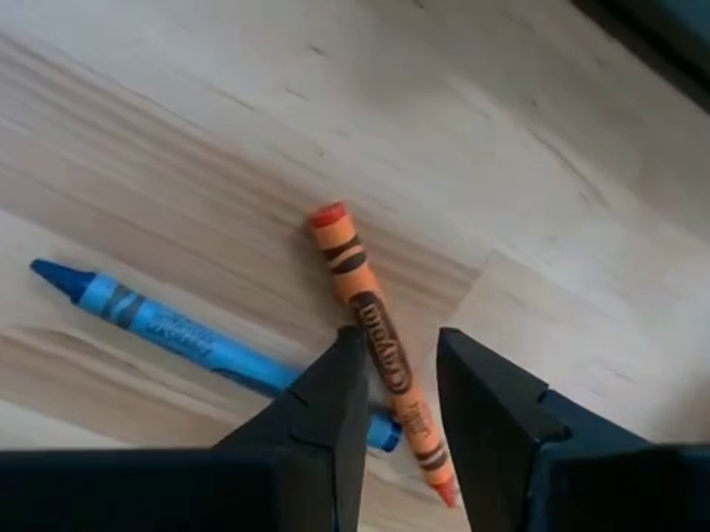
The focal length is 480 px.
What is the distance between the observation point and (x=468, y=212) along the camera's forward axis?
0.114m

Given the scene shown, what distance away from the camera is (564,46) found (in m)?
0.105

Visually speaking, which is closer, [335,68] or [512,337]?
[335,68]

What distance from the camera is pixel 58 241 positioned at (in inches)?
4.09

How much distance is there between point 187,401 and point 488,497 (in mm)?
77

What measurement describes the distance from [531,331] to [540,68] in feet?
0.215

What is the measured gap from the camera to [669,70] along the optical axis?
0.357 ft

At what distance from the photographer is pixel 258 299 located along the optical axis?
114 mm

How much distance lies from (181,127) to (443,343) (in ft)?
0.230

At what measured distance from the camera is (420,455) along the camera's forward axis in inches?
4.97

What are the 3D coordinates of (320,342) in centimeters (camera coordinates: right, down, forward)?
(-0.9, 1.9, 12.0)

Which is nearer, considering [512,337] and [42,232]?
[42,232]

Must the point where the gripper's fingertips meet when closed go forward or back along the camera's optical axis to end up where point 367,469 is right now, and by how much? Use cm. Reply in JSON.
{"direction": "forward", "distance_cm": 2.5}

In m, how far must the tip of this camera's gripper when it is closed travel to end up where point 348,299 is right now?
0.018

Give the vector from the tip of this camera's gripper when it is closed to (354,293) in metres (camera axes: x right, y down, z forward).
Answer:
(-0.013, -0.012, 0.000)

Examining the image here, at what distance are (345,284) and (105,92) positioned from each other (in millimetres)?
63

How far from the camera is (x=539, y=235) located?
11.8 cm

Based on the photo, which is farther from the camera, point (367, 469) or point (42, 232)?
point (367, 469)

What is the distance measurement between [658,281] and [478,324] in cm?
5.2

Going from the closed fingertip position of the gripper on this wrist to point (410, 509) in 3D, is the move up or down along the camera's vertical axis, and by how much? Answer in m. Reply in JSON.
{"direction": "down", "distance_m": 0.053}

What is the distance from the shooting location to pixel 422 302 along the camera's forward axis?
12.0 cm

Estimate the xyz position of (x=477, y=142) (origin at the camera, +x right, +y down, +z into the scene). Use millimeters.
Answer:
(28, -28, 109)

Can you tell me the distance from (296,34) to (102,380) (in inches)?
3.57

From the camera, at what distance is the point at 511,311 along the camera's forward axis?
124 millimetres

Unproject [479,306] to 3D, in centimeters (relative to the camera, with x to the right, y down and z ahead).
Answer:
(3.2, 1.0, 12.3)
